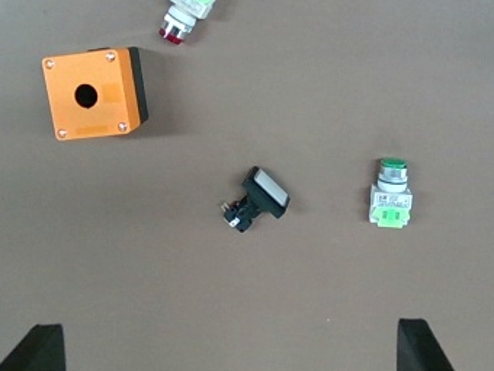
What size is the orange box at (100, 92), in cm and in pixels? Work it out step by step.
Real size ≈ 8.5 cm
Edges: (50, 100), (143, 87)
Size in the image = √((143 - 50)² + (100 - 87)²) = 94 px
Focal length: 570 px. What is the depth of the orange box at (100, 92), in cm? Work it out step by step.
Depth = focal length × real size / size in the image = 570 × 8.5 / 94 = 51.5 cm
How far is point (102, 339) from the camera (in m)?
0.62
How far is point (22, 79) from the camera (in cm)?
57.3
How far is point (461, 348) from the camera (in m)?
0.60
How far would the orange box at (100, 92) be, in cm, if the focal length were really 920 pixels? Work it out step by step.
Depth = focal length × real size / size in the image = 920 × 8.5 / 94 = 83.2 cm
